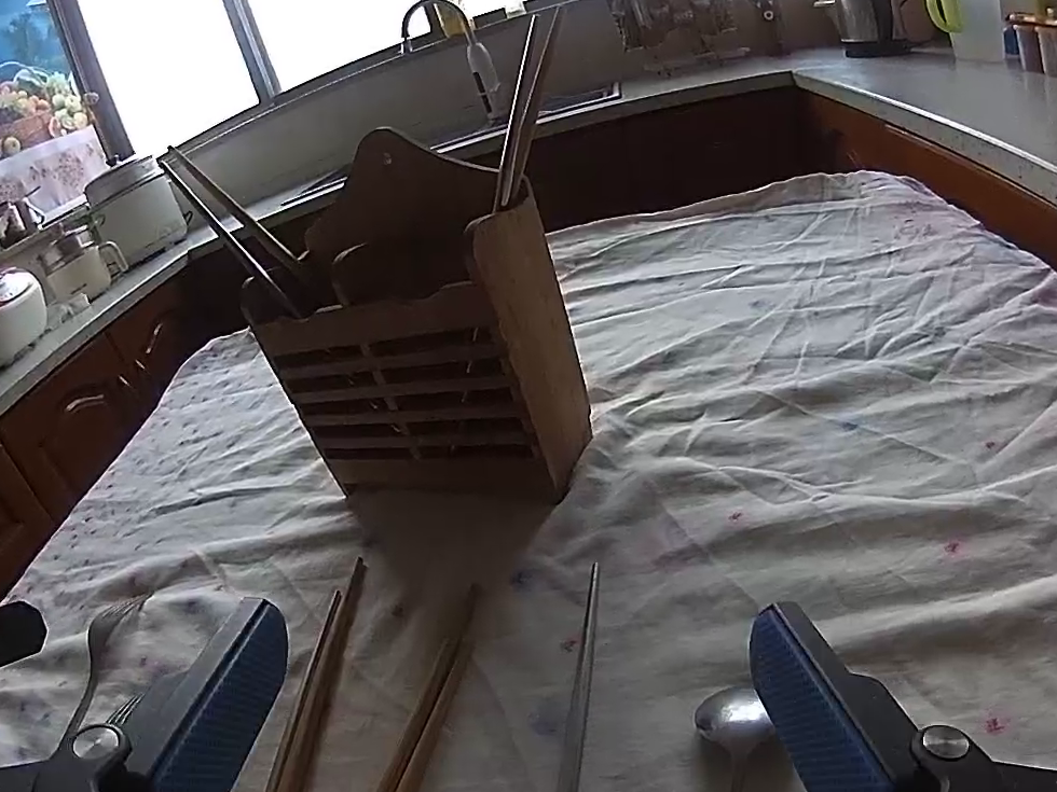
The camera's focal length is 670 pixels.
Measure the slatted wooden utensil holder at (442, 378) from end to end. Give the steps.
True size ≈ 19.1 cm
Edge pixels: (360, 144), (456, 490)
Size in pixels = √((456 − 360)² + (490 − 144)²) = 359 px
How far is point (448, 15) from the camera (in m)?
1.57
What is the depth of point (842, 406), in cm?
30.7
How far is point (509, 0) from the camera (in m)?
1.60
